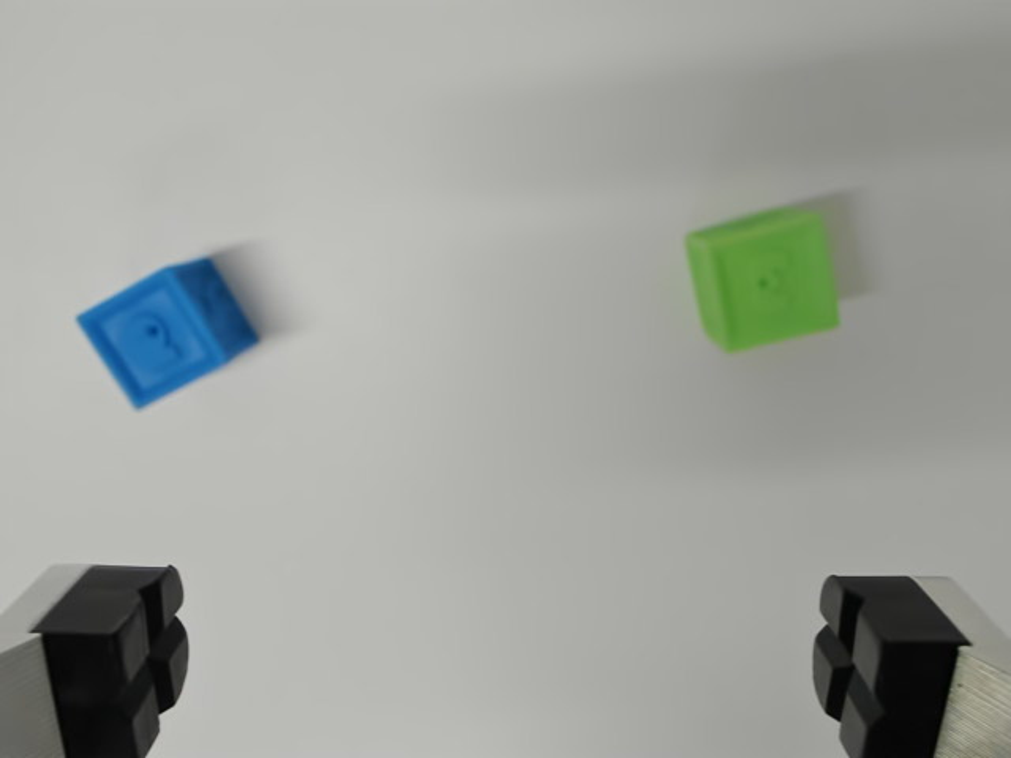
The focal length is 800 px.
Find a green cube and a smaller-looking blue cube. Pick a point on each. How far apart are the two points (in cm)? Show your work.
Green cube: at (760, 267), depth ≈ 37.8 cm
Smaller-looking blue cube: at (174, 327), depth ≈ 39.2 cm
Difference in the image plane ≈ 28.3 cm
Depth difference = 39.2 − 37.8 = 1.4 cm
Straight-line distance = √(difference in the image plane² + depth difference²) = √(28.3² + 1.4²) = 28.3 cm
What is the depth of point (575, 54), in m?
0.404
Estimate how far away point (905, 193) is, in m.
0.415
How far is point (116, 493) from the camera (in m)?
0.469
